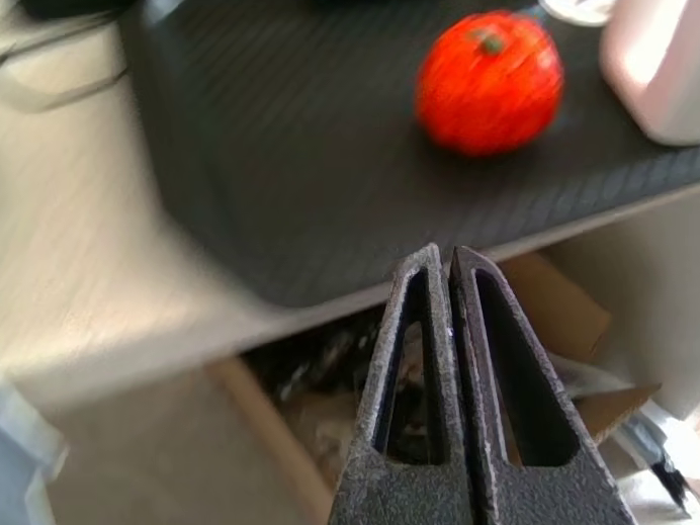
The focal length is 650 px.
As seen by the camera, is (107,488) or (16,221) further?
(107,488)

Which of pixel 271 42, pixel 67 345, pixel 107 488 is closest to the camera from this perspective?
pixel 67 345

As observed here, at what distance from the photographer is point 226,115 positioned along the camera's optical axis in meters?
0.407

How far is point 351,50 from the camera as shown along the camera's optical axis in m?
0.437

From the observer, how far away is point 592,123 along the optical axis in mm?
382

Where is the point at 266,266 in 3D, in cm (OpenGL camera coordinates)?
(-4.2, -0.2, -33.4)

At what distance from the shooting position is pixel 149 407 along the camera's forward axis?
4.222 ft

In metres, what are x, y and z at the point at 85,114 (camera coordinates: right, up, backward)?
(-0.163, 0.091, -0.418)

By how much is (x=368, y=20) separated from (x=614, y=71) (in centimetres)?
16.7

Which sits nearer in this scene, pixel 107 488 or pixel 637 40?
pixel 637 40

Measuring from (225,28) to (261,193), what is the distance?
15.7 centimetres

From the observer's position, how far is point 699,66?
33.9 cm

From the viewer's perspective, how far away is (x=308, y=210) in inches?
14.04

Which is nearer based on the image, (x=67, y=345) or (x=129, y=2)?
(x=67, y=345)

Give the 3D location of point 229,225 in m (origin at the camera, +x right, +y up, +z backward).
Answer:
(-0.063, 0.019, -0.348)

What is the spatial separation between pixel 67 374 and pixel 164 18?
0.874ft

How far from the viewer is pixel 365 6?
18.22 inches

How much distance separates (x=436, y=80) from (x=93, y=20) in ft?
0.868

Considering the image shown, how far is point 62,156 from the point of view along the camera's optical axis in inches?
15.70

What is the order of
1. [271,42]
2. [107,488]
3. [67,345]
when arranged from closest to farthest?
[67,345], [271,42], [107,488]

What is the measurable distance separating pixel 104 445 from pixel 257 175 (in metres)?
1.028

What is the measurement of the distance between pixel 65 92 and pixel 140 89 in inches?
2.54

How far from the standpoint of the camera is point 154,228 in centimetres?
36.3
